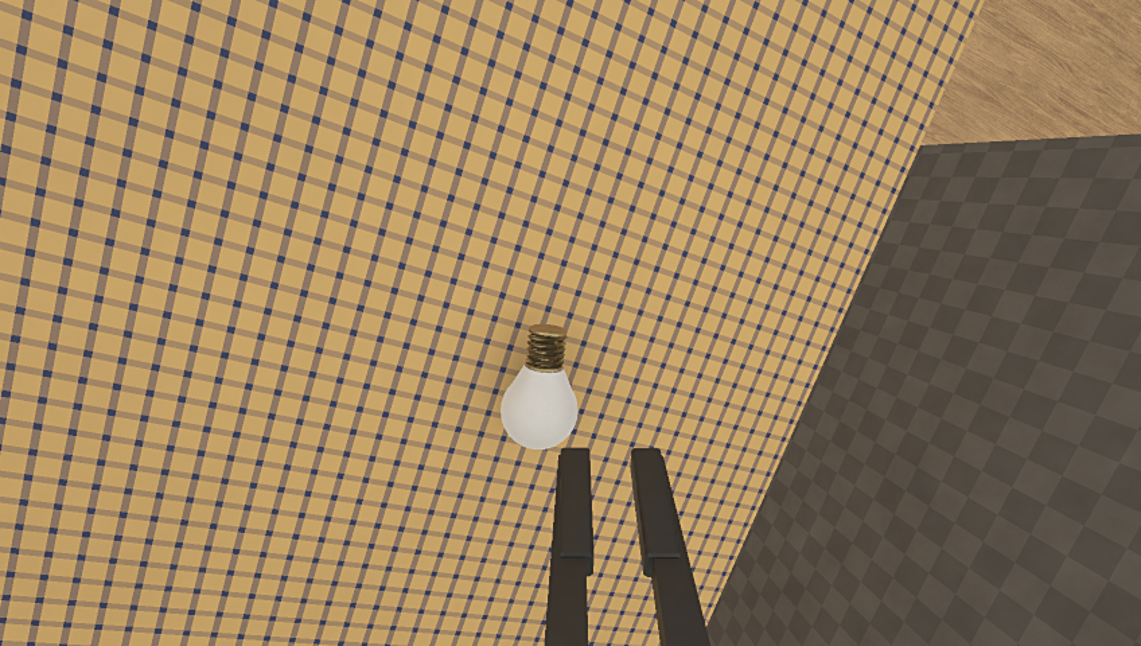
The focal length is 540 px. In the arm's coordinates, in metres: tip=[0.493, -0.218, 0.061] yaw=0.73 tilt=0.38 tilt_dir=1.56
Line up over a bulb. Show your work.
Bulb: pixel (541, 393)
Spot straight below the gripper: (520, 323)
Offset right in the picture ≈ 0.003 m
Offset up in the picture ≈ -0.023 m
Picture right, in the arm's axes = (cos(yaw), sin(yaw)) = (cos(0.73), sin(0.73)) = (0.745, 0.667)
Picture up, in the arm's axes = (-sin(yaw), cos(yaw)) = (-0.667, 0.745)
Move = offset right × picture right + offset up × picture up = 0.003 × (0.745, 0.667) + (-0.023) × (-0.667, 0.745) = (0.018, -0.015) m
Goal = tip + move = (0.493, -0.218) + (0.018, -0.015) = (0.511, -0.233) m
Length of the move = √(0.018² + (-0.015)²) = 0.023 m
Lined up already (within 0.02 m)? 0.023 ≥ 0.02, so no
